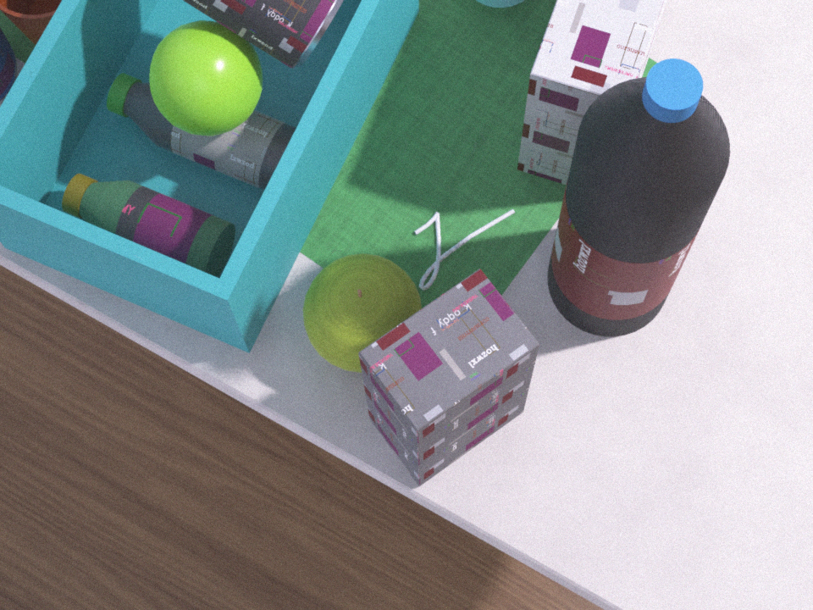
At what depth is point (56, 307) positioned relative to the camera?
77.47 inches

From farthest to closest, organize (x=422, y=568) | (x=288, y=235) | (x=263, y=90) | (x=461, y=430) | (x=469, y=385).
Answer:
(x=422, y=568) > (x=263, y=90) > (x=288, y=235) > (x=461, y=430) > (x=469, y=385)

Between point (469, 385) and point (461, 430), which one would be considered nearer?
point (469, 385)

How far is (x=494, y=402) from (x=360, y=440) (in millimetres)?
132

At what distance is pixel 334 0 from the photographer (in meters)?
0.98

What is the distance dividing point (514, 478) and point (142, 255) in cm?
29.8

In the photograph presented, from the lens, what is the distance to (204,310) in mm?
998

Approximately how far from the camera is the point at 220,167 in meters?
1.07

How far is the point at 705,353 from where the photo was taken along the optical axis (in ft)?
3.46

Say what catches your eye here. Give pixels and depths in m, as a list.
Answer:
- bottle [152, 221]: 1.038 m

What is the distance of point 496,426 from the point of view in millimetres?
1023

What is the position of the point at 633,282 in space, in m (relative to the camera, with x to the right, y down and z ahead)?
(0.145, -0.014, 0.946)

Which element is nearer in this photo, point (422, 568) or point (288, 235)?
point (288, 235)

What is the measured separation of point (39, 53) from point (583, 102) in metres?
0.37

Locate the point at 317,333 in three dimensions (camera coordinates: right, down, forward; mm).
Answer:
(-61, 19, 1004)

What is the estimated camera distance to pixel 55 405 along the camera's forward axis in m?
1.93

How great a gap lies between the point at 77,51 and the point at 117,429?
94.5cm

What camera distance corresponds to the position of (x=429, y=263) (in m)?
1.08
